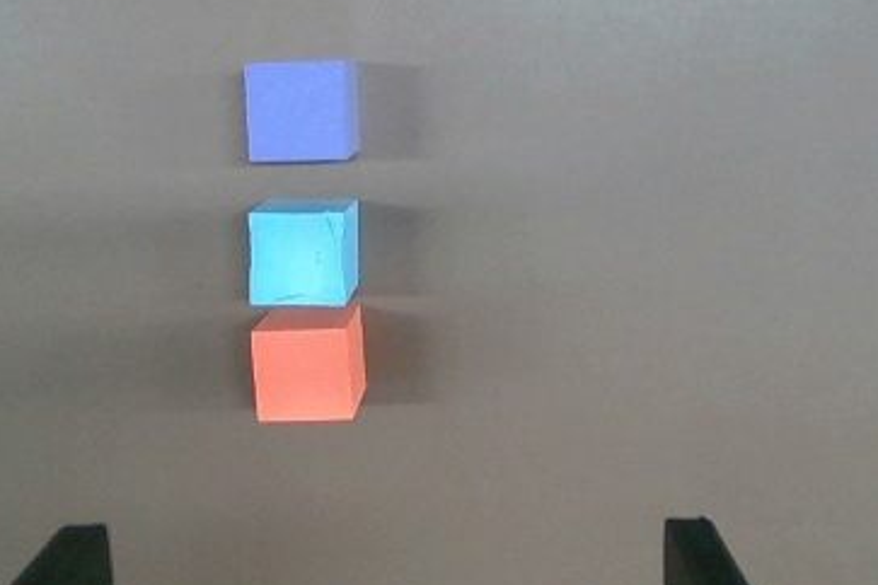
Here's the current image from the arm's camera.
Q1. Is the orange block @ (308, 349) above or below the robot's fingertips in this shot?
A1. above

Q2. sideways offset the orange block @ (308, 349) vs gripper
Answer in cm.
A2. 7.5 cm left

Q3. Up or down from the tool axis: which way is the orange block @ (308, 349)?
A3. down

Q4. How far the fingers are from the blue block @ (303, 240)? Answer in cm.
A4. around 42.2 cm

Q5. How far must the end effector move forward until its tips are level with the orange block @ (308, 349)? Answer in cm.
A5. around 42.0 cm

